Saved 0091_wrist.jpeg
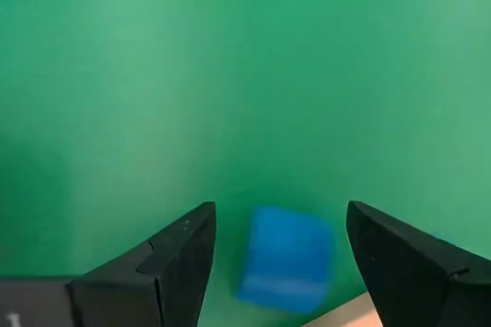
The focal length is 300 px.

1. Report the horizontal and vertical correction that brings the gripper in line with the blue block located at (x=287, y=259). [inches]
right: 0.1, down: 0.8
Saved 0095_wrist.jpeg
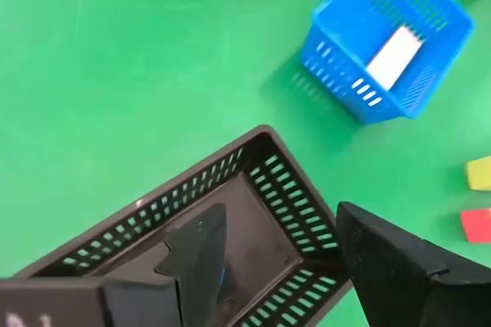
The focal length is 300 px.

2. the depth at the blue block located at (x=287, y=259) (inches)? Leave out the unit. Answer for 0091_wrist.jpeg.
4.7
